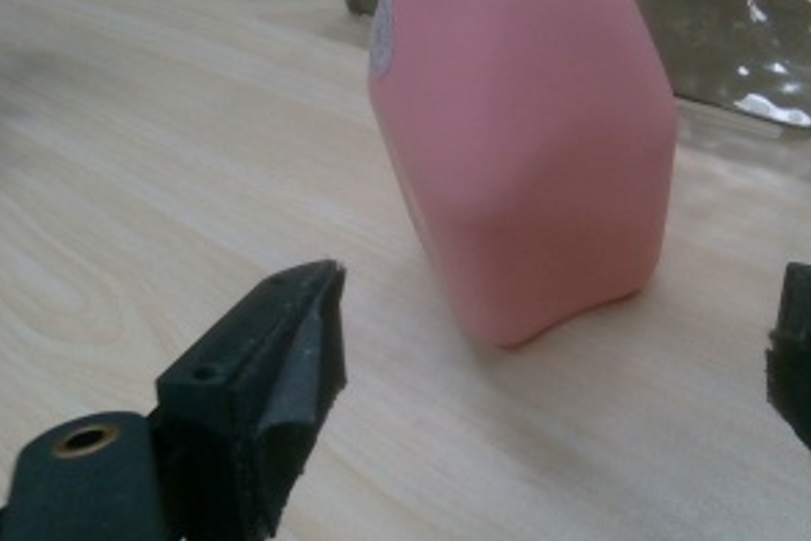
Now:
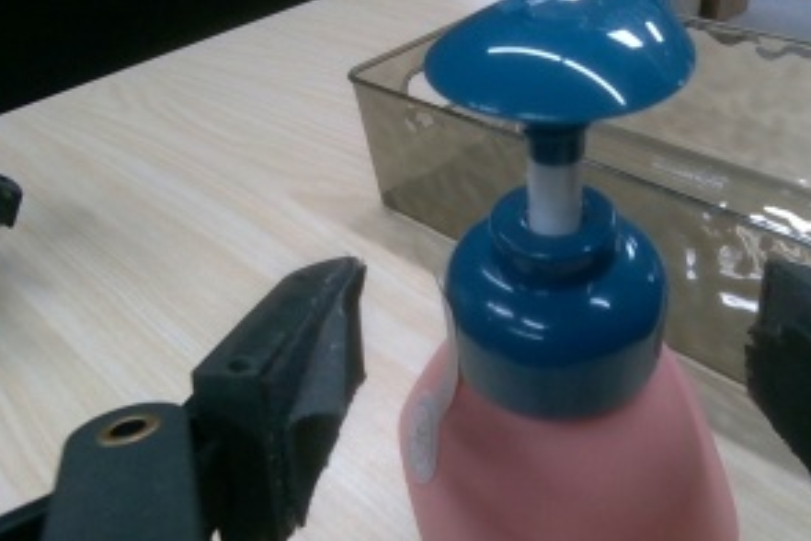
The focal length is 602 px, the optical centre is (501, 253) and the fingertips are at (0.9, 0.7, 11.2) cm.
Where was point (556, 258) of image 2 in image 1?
out of view
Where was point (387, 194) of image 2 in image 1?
[353, 1]
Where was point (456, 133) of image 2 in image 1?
out of view
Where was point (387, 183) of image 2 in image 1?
out of view
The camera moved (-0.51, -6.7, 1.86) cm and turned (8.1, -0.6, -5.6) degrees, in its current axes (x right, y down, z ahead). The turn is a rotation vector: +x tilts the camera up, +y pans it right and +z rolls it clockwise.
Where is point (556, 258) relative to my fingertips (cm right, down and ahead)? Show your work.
Match in image 1: out of view, so can't triangulate
Depth by eye: about 8.6 cm
Right of the camera = (x - centre x) * depth / focal length = (556 - 501) * 8.6 / 602 = 0.8 cm
Down from the camera = (y - centre y) * depth / focal length = (258 - 253) * 8.6 / 602 = 0.1 cm
From the fingertips = (right, down, depth) - fingertips = (0.8, 0.1, 8.6) - (0.9, 0.7, 11.2) = (-0.1, -0.6, -2.6) cm
Would closing now pinch that exact spot? maybe
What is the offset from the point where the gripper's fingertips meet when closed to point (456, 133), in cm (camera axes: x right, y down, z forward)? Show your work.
Match in image 1: out of view, so can't triangulate
Depth by eye: about 25.4 cm
Right of the camera = (x - centre x) * depth / focal length = (456 - 501) * 25.4 / 602 = -1.9 cm
Down from the camera = (y - centre y) * depth / focal length = (133 - 253) * 25.4 / 602 = -5.1 cm
From the fingertips = (right, down, depth) - fingertips = (-1.9, -5.1, 25.4) - (0.9, 0.7, 11.2) = (-2.8, -5.8, 14.2) cm
Would closing now pinch that exact spot? no
